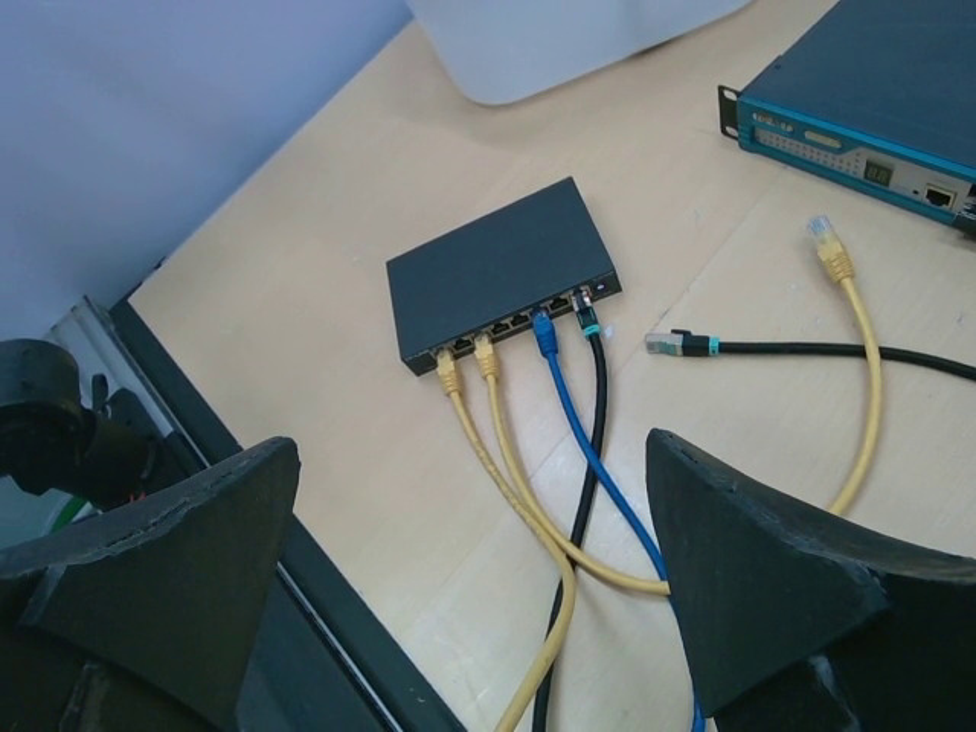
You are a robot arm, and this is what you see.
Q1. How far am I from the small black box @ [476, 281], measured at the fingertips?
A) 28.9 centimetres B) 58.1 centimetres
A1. A)

